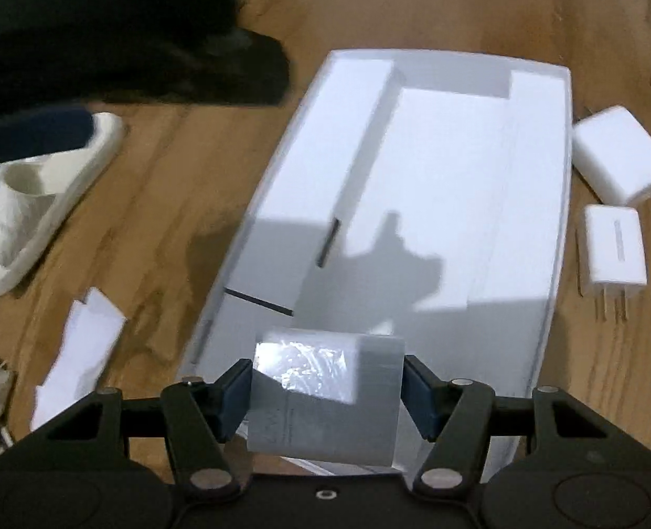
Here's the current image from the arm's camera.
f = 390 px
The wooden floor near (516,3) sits 9.8in from the camera.
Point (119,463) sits 2.1in from the camera.
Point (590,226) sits 6.3in from the camera.
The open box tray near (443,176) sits 8.1in from the camera.
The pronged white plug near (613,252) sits 5.9in from the camera.
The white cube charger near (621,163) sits 6.0in from the camera.
